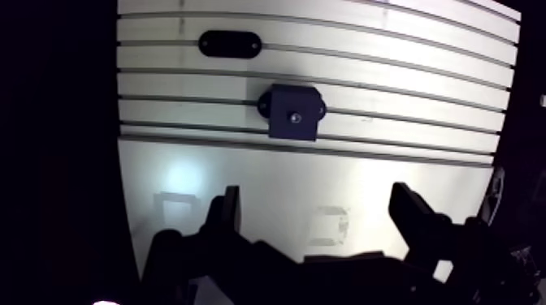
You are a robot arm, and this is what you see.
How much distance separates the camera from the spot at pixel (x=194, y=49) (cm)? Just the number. 49.7
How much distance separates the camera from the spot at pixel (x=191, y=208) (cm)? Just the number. 60.5
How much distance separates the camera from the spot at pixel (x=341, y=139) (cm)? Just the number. 55.8
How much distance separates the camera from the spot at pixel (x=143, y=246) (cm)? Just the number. 64.5
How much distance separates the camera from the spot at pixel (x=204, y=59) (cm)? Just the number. 50.5
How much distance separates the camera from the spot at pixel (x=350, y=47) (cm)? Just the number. 49.0
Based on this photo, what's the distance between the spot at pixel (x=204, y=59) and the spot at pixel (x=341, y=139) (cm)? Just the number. 28.2
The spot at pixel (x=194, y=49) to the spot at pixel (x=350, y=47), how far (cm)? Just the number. 26.4
